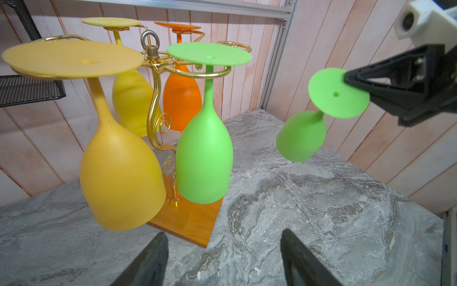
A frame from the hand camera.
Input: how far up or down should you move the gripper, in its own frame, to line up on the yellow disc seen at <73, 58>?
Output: up: 0.089 meters
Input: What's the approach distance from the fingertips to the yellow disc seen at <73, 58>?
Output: ~0.056 meters
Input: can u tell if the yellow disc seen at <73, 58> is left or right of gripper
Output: left
